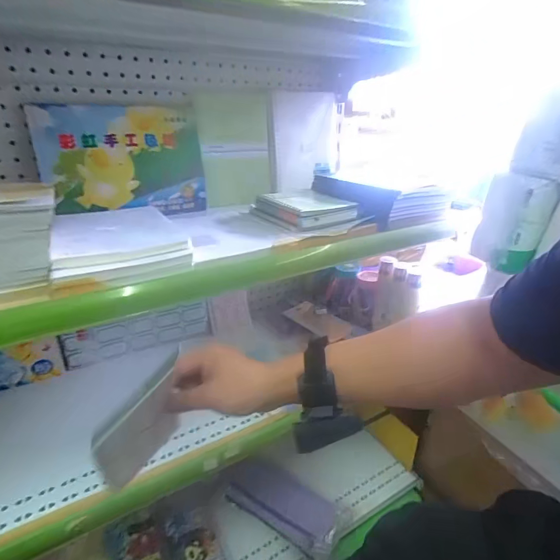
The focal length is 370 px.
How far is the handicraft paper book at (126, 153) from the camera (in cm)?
62.8
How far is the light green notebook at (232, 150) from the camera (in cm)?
73.8
